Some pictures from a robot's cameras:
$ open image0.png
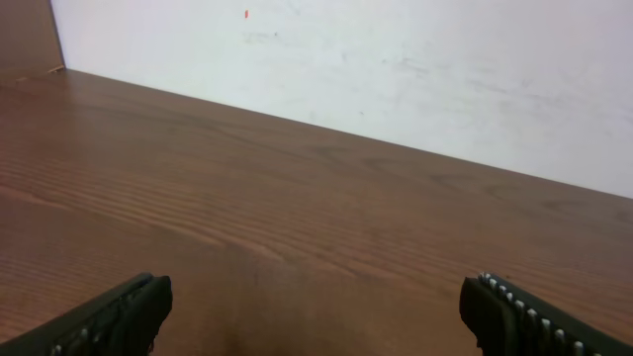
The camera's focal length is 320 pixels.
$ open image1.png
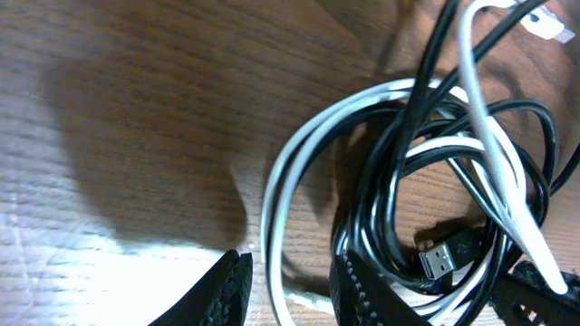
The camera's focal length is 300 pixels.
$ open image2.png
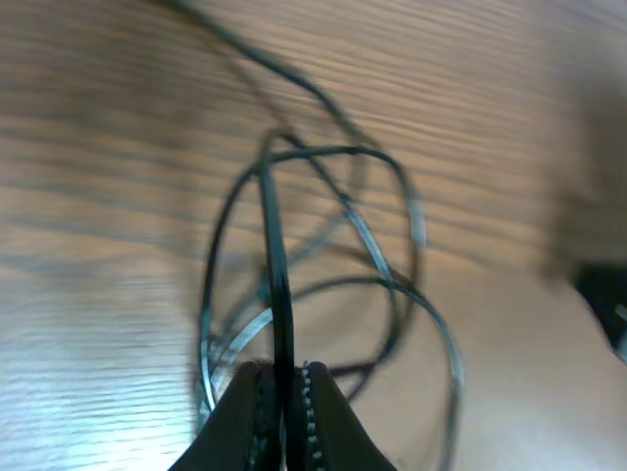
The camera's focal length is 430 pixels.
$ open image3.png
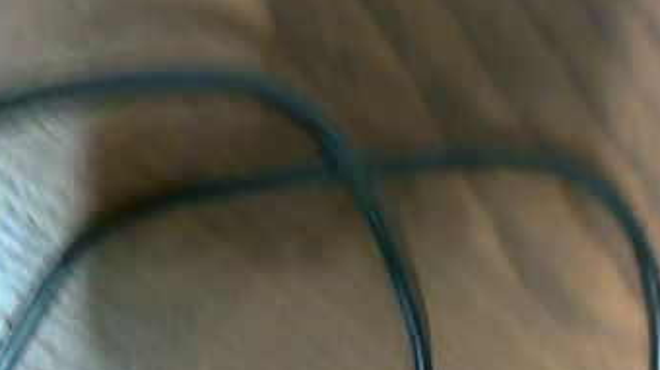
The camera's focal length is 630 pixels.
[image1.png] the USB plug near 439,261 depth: 133 millimetres
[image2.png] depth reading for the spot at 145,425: 197 millimetres
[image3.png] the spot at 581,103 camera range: 148 millimetres
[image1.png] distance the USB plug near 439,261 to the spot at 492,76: 83 millimetres
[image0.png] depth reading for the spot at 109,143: 427 millimetres
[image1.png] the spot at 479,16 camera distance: 106 millimetres
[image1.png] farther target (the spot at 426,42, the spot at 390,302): the spot at 426,42
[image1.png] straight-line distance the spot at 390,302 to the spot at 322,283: 67 millimetres
